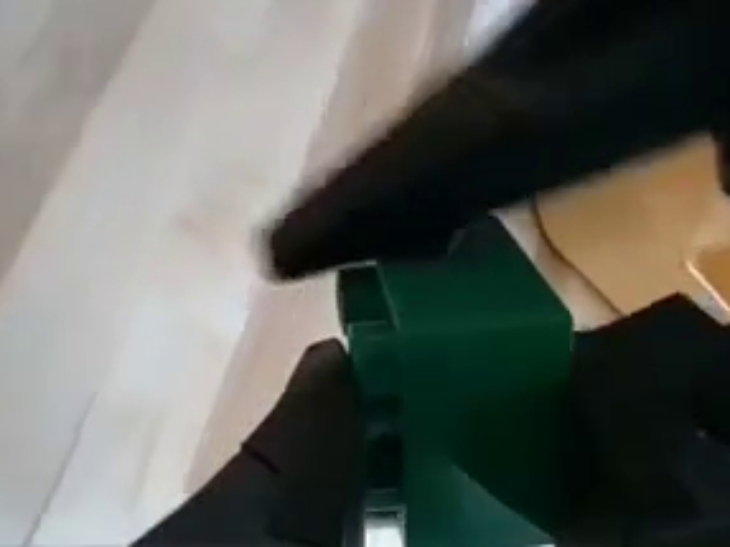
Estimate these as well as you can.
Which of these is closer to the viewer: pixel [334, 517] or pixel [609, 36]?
pixel [334, 517]
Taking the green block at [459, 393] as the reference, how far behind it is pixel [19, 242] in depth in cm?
14.9 centimetres
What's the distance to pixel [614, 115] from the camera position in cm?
10.1 centimetres
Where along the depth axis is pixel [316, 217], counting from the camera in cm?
11.1 centimetres
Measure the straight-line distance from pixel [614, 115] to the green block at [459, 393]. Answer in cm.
3.9 centimetres
